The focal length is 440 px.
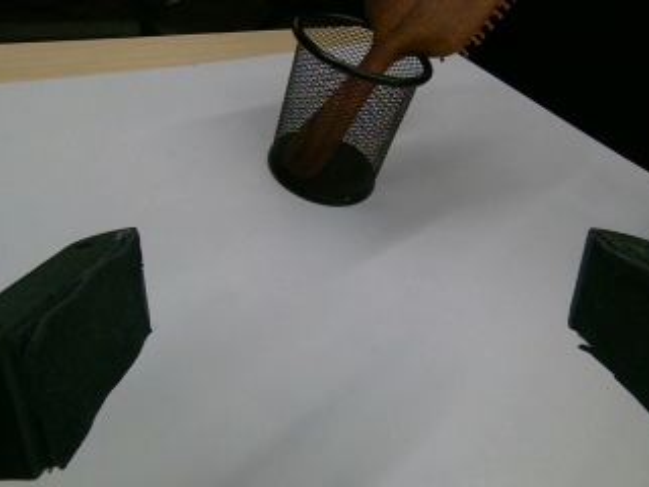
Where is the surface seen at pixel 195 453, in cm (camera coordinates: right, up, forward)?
(-5.2, -8.5, 17.7)

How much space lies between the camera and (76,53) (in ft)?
1.279

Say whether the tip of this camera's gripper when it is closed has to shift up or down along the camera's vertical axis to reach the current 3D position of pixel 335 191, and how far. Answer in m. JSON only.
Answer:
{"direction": "up", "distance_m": 0.038}

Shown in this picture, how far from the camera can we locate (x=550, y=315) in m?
0.292

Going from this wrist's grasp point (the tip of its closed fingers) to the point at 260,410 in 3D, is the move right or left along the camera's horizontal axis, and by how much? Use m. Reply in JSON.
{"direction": "left", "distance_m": 0.040}

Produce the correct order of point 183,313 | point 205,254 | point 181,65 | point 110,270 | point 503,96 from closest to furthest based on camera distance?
point 110,270 < point 183,313 < point 205,254 < point 181,65 < point 503,96

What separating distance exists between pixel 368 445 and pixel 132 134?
0.820 ft

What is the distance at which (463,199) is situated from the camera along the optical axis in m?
0.361

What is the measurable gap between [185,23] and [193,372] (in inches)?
38.05

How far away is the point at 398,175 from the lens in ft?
1.182

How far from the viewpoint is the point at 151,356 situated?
20.0 cm

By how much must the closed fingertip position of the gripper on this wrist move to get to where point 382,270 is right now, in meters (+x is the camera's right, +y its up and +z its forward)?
(0.025, -0.015, 0.167)

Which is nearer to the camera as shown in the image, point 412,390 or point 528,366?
point 412,390

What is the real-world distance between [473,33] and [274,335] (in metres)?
0.224

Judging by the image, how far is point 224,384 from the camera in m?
0.200

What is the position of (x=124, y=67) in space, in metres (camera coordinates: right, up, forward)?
(-0.174, 0.153, 0.384)

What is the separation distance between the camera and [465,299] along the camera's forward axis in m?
0.281

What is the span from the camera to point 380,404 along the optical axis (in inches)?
8.42

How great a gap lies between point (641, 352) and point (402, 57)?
25.5 cm

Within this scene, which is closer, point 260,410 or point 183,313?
point 260,410

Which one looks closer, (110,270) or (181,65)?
(110,270)

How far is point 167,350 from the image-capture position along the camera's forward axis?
205mm

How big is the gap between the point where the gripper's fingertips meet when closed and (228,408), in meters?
0.120

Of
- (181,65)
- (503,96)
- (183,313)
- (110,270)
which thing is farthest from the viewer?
(503,96)

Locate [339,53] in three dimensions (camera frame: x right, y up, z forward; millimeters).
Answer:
(10, 128, 296)

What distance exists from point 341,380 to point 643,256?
16.2cm

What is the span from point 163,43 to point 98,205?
26.3cm
